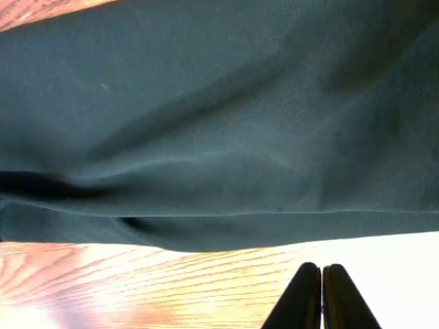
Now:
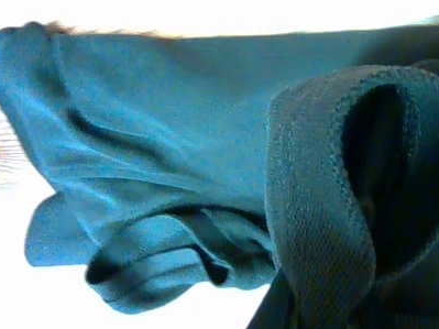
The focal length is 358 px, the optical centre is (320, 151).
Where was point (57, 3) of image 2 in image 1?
out of view
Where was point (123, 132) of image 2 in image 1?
out of view
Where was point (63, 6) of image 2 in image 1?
out of view
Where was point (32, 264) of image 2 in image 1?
out of view
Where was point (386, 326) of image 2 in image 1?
on the gripper
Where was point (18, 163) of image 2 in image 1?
out of view
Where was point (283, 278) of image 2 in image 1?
on the gripper
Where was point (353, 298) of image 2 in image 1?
on the gripper
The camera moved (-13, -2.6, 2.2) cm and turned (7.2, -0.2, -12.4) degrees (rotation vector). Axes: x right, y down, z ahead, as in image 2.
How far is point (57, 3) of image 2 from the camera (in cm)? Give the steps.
In image 1: out of view, so can't triangulate
Estimated depth ≈ 22.4 cm
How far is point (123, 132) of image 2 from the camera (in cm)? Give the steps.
In image 1: out of view, so can't triangulate
Estimated depth ≈ 20.2 cm
